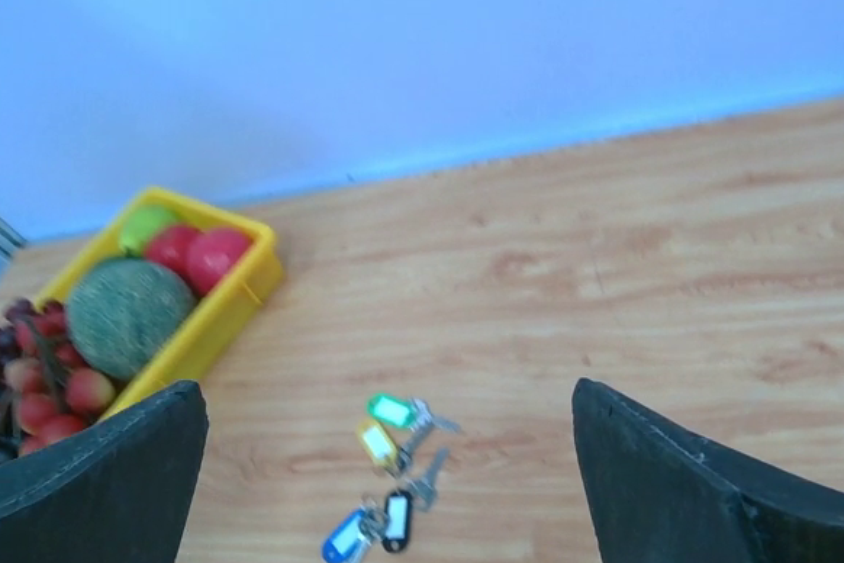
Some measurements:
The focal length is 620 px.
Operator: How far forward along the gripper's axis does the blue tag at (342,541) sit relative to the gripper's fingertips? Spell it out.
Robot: Nine centimetres
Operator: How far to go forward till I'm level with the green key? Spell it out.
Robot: Nineteen centimetres
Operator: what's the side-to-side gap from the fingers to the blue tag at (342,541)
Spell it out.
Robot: Three centimetres to the left
